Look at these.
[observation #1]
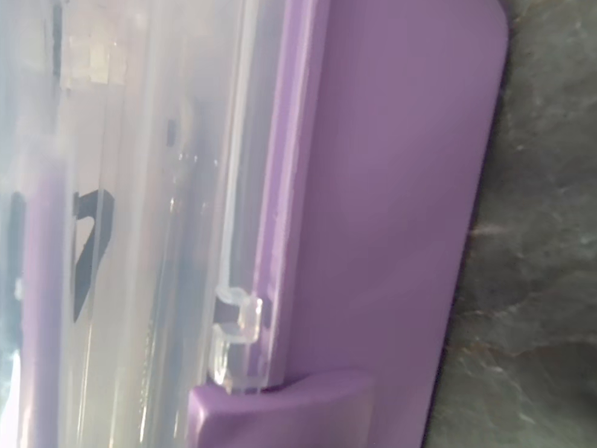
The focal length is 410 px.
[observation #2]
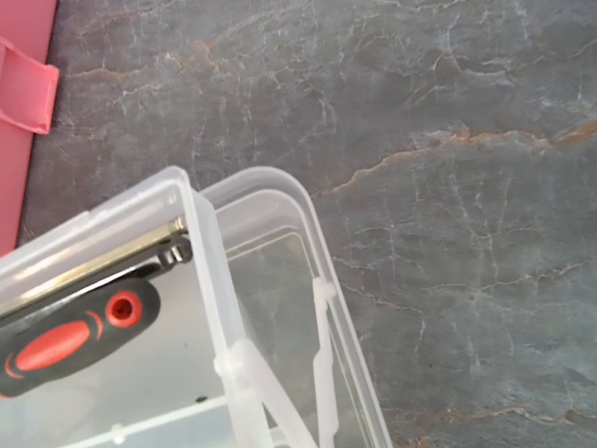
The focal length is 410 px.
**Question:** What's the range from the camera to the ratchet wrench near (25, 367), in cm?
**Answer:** about 15.5 centimetres

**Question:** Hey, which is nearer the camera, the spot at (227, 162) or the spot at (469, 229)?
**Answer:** the spot at (469, 229)

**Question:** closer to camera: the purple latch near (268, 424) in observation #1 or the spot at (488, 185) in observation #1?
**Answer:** the purple latch near (268, 424) in observation #1

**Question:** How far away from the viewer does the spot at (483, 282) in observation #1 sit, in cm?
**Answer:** about 12.5 centimetres

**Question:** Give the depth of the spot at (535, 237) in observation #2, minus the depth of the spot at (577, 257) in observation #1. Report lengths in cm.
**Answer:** 10.1 centimetres

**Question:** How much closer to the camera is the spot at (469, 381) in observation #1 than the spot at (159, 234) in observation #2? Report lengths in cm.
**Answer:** 2.6 centimetres

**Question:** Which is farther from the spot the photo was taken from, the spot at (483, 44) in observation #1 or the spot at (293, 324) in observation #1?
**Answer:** the spot at (483, 44) in observation #1

